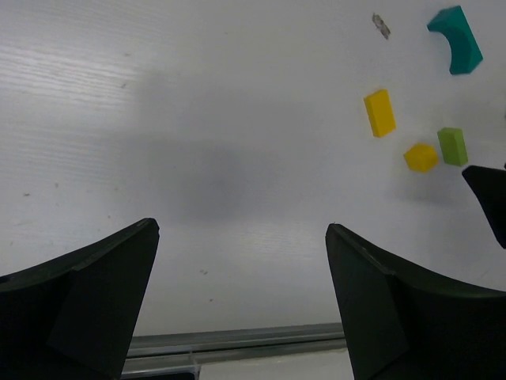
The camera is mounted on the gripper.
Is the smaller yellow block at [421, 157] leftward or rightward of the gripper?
Right, that's it.
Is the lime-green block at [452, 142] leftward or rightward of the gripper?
Right, that's it.
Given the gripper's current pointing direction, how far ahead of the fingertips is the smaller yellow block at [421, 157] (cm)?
Approximately 19.3 cm.
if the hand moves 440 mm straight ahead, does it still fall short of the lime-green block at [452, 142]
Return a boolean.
False
